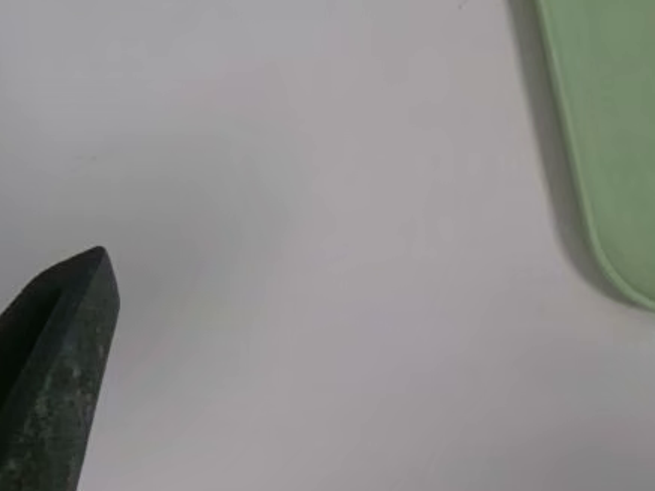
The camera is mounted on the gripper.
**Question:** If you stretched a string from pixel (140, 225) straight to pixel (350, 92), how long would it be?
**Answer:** distance from pixel (140, 225) to pixel (350, 92) is roughly 3.3 in

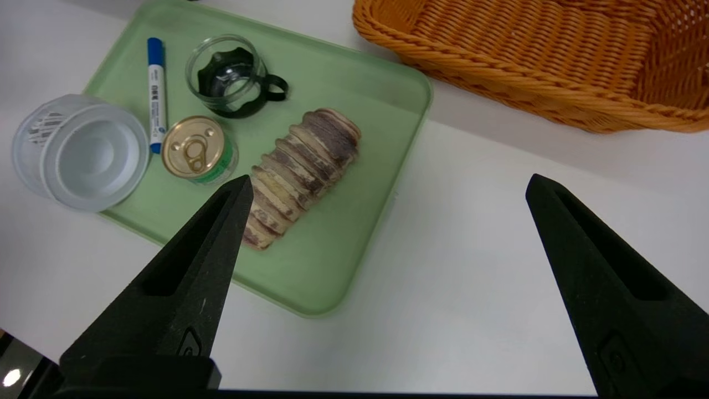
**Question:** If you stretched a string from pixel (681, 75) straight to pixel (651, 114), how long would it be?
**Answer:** distance from pixel (681, 75) to pixel (651, 114) is roughly 3.2 in

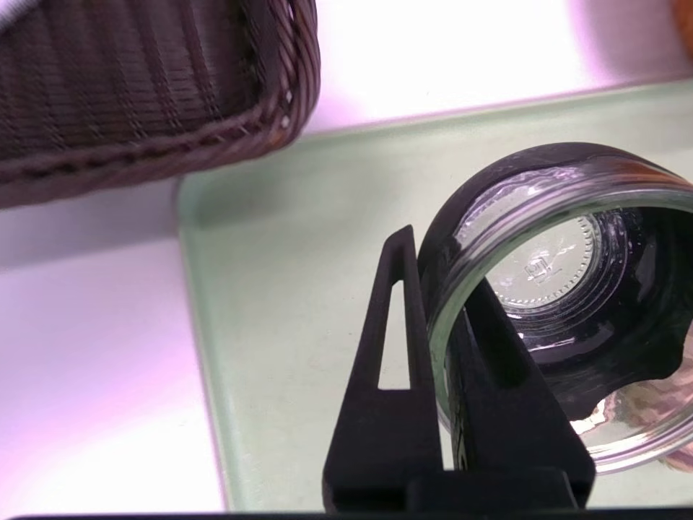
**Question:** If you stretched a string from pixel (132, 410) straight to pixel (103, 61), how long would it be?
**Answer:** distance from pixel (132, 410) to pixel (103, 61) is roughly 7.9 in

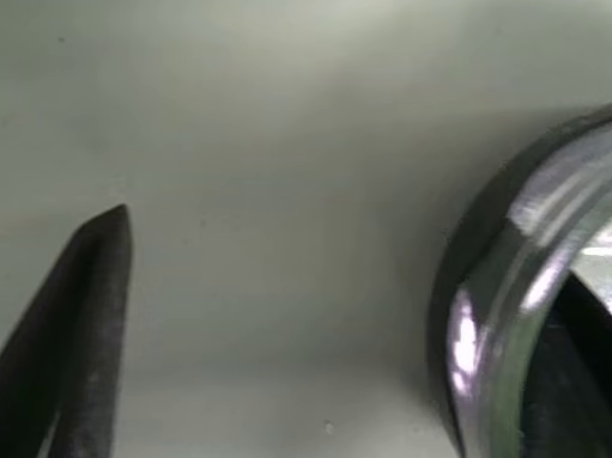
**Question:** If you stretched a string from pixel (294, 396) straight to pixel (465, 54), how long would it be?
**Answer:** distance from pixel (294, 396) to pixel (465, 54) is roughly 2.7 in

